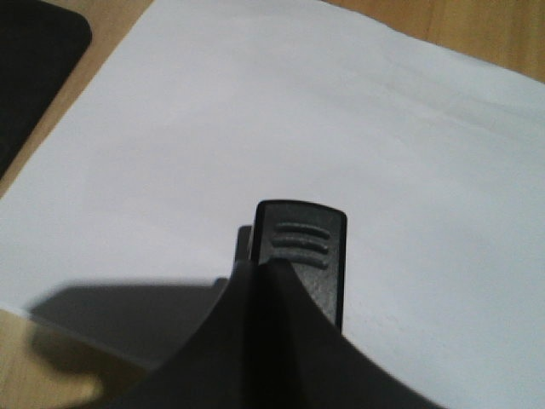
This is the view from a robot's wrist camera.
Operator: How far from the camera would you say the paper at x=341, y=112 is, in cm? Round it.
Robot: About 22 cm from the camera.
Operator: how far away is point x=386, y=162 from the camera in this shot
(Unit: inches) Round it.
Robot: 8 in or so.
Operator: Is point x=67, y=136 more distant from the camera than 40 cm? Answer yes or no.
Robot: No.
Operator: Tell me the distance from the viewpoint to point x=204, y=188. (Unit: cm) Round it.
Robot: Approximately 20 cm.
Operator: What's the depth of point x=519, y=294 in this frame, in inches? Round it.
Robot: Around 8 in.
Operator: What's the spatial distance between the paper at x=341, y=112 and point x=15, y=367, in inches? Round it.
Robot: I'd say 7 in.
